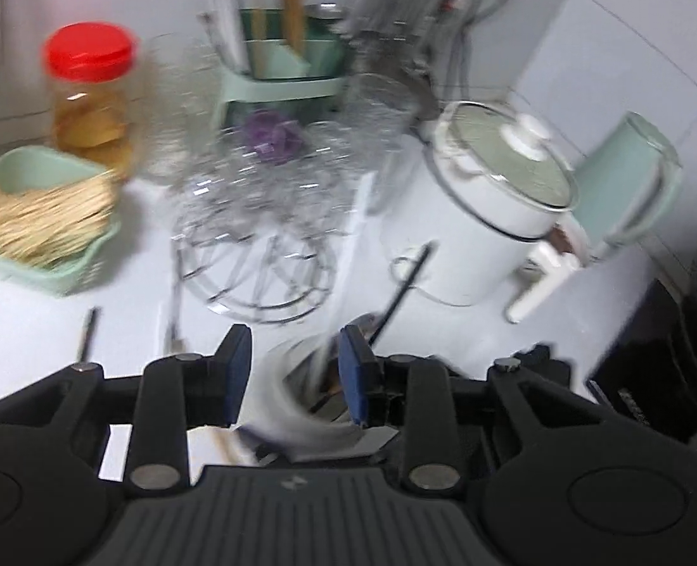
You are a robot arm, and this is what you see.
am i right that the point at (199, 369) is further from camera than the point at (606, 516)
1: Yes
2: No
1
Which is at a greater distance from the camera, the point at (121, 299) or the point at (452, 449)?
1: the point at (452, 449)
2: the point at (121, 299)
2
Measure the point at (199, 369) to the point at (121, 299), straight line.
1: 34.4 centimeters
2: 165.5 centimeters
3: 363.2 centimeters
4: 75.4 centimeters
1
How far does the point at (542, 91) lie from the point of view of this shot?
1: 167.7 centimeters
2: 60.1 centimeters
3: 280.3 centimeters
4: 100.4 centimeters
4
